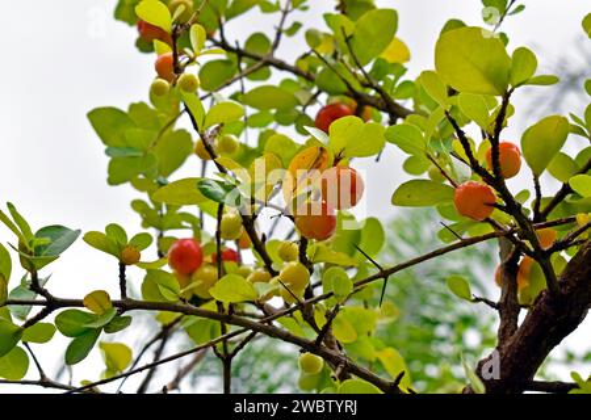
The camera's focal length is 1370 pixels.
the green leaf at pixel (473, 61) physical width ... 1.1 inches.
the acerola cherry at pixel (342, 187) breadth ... 0.8 inches.
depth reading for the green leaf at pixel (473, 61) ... 22.2 inches.
